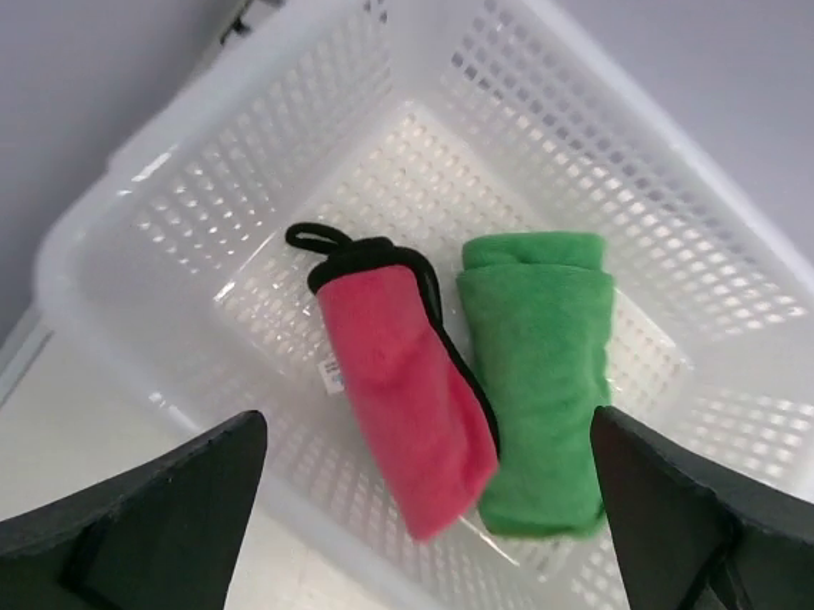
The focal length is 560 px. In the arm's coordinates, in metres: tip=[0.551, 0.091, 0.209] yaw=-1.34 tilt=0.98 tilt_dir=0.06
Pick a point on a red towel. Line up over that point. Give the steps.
Red towel: at (417, 400)
Spot straight below the gripper: (378, 402)
Error right in the picture: about 0.018 m
Error up in the picture: about 0.001 m
Picture right, in the arm's axes = (cos(yaw), sin(yaw)) = (cos(-1.34), sin(-1.34)) = (0.229, -0.973)
Picture up, in the arm's axes = (-sin(yaw), cos(yaw)) = (0.973, 0.229)
Move = error right * picture right + error up * picture up = 0.018 * (0.229, -0.973) + 0.001 * (0.973, 0.229) = (0.005, -0.017) m
Goal = tip + move = (0.551, 0.091) + (0.005, -0.017) = (0.556, 0.074) m
Length of the move = sqrt(0.005^2 + (-0.017)^2) = 0.018 m
Lined up already (within 0.02 m)? 0.018 < 0.02, so yes
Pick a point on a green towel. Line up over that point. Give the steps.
Green towel: at (534, 289)
Spot straight below the gripper: (378, 402)
Error right in the picture: about 0.072 m
Error up in the picture: about 0.055 m
Picture right, in the arm's axes = (cos(yaw), sin(yaw)) = (cos(-1.34), sin(-1.34)) = (0.229, -0.973)
Picture up, in the arm's axes = (-sin(yaw), cos(yaw)) = (0.973, 0.229)
Move = error right * picture right + error up * picture up = 0.072 * (0.229, -0.973) + 0.055 * (0.973, 0.229) = (0.070, -0.057) m
Goal = tip + move = (0.551, 0.091) + (0.070, -0.057) = (0.621, 0.034) m
Length of the move = sqrt(0.070^2 + (-0.057)^2) = 0.090 m
Lined up already (within 0.02 m)? 0.090 >= 0.02, so no
